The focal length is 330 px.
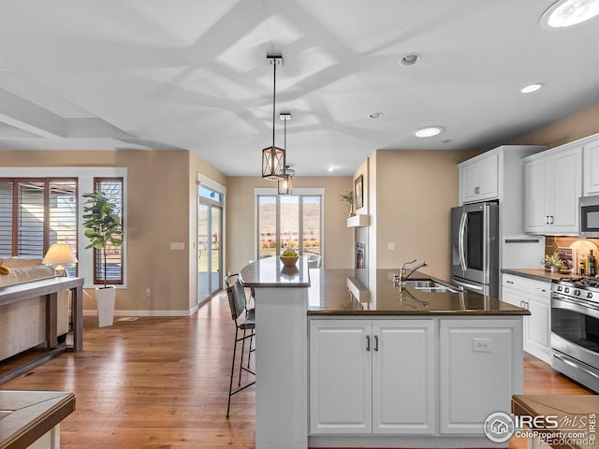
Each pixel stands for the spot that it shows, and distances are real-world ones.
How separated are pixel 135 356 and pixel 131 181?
284 centimetres

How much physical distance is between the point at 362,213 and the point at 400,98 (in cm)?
333

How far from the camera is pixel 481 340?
199 cm

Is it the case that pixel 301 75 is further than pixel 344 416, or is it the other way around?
pixel 301 75

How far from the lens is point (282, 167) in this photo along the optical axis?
267 centimetres

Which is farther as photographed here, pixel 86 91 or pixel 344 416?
pixel 86 91

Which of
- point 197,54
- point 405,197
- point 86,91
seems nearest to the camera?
point 197,54

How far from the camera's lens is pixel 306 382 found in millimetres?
2008

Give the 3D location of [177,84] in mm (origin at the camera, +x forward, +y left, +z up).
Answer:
(2820, 1032, 1182)

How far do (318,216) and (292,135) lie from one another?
3.70 meters

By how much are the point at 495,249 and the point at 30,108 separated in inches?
230

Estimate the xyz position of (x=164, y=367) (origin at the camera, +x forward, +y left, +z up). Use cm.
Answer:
(332, 134, -142)

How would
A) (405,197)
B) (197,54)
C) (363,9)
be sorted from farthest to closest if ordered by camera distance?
1. (405,197)
2. (197,54)
3. (363,9)

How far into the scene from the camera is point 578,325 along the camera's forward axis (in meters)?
2.86

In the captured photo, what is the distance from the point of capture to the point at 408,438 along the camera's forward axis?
2.04 m

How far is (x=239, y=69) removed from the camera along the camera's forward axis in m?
2.56

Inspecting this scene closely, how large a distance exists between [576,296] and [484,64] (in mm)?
2116

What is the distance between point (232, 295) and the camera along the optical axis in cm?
241

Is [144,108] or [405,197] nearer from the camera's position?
[144,108]

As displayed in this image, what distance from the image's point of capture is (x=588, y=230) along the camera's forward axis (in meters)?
3.08

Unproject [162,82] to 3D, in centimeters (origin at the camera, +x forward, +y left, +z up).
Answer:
(279, 114, 118)

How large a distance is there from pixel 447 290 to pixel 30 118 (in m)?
4.92

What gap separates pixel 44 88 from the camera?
347 cm
